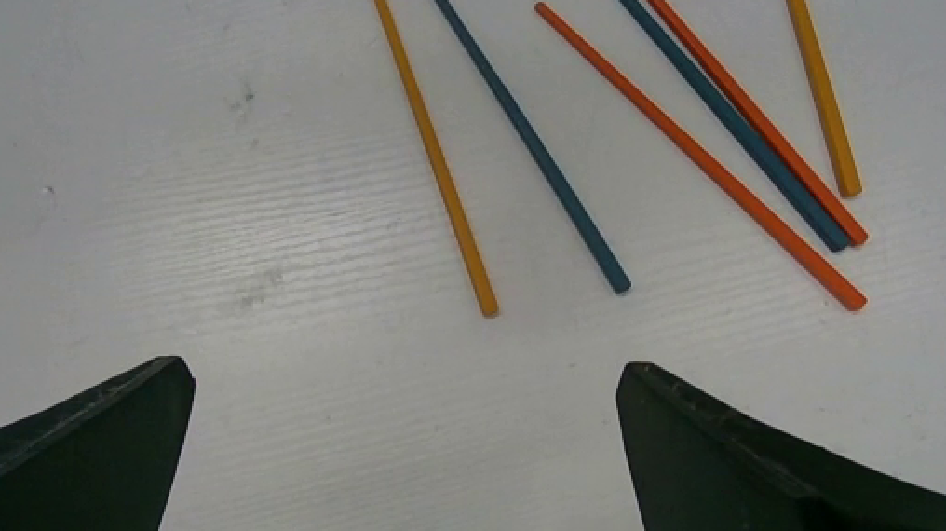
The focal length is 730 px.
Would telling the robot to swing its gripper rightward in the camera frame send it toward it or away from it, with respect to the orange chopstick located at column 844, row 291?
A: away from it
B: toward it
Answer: B
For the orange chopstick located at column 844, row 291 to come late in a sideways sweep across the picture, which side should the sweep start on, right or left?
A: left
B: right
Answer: A
